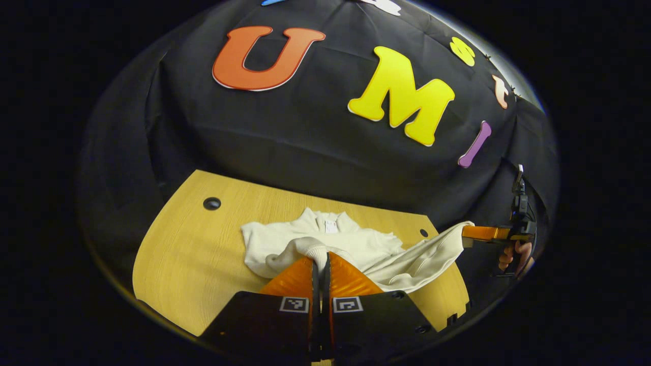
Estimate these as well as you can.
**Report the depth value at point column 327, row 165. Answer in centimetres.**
48.8

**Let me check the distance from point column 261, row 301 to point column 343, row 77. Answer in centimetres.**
45.9

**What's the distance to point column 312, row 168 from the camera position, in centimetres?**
49.1

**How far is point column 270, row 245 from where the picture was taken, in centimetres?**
32.3

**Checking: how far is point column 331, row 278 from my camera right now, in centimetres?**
9.7

